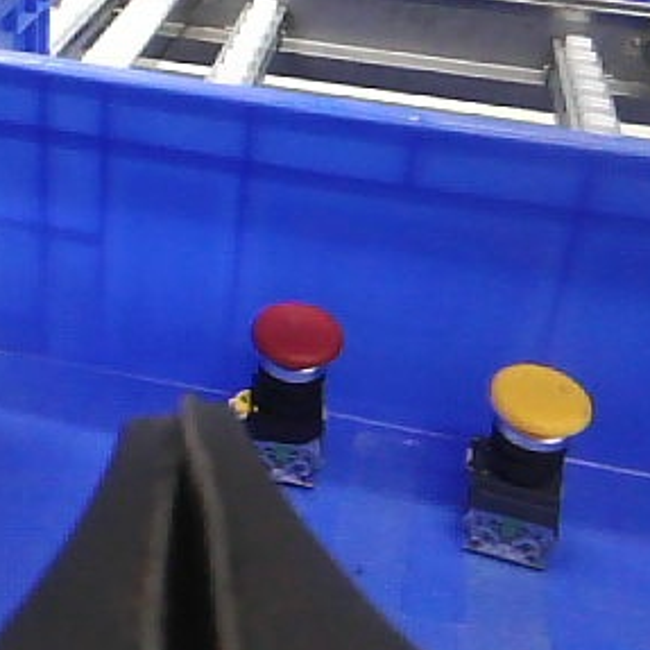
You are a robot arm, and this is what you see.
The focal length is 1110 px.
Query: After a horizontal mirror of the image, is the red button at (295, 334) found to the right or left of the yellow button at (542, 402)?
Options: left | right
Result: right
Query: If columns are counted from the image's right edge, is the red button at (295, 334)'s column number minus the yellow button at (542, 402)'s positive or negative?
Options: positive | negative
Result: positive
